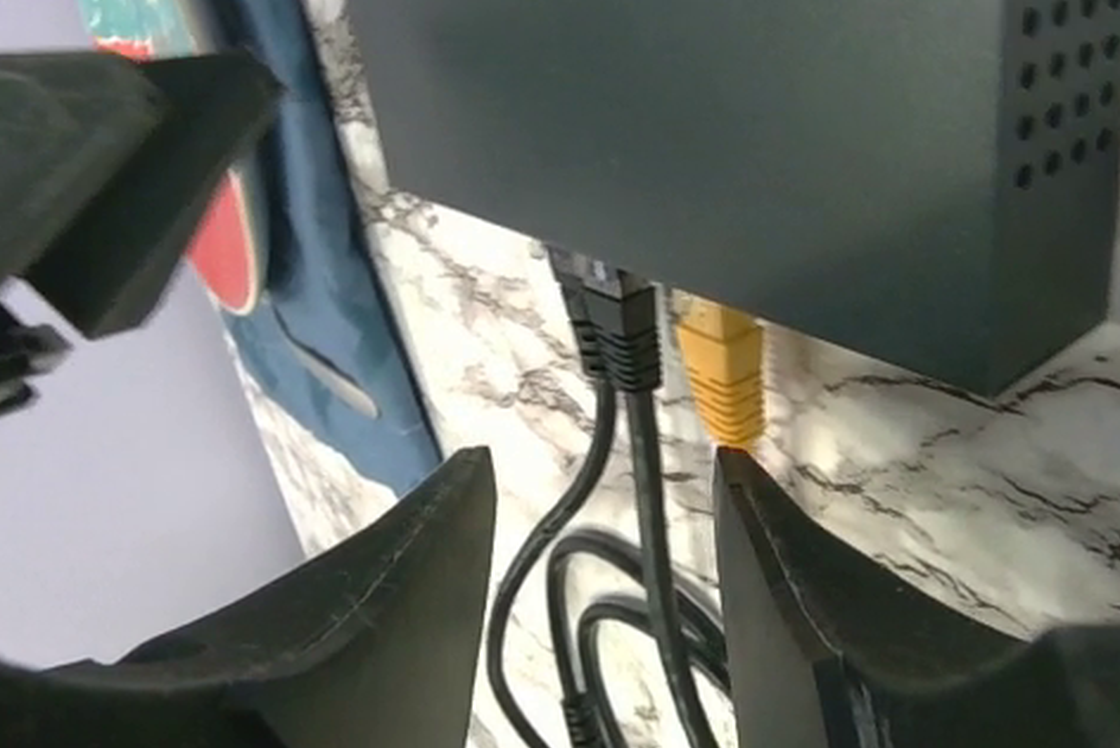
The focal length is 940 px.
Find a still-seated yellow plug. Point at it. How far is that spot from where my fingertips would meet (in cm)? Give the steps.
Where the fingertips would meet: at (601, 468), depth ~ 14.9 cm
Still-seated yellow plug: at (720, 338), depth ~ 15.1 cm
Forward = object depth - fingertip depth = 15.1 - 14.9 = 0.2 cm
Right of the fingertips ~ 1.9 cm
Down from the fingertips ~ -2.1 cm
Straight-line distance = sqrt(forward**2 + right**2 + down**2) = sqrt(0.2**2 + 1.9**2 + (-2.1)**2) = 2.8 cm
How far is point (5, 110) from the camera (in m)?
0.15
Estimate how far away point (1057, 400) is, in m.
0.12
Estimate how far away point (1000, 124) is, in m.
0.09
